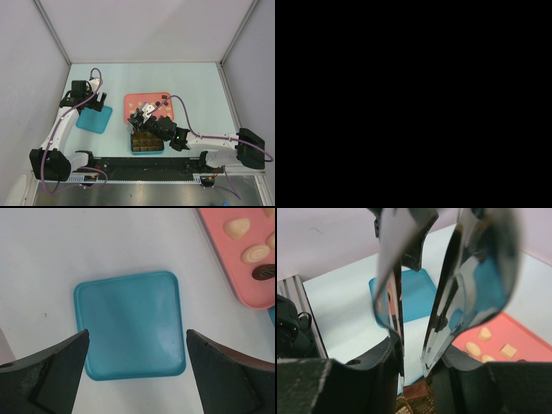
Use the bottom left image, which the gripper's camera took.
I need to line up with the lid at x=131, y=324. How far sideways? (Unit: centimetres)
Just about 1.2 cm to the left.
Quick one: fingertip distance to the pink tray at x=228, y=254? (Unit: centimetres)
I estimate 22.2 cm.
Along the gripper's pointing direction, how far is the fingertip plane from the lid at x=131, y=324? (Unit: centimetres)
Close to 9.7 cm.
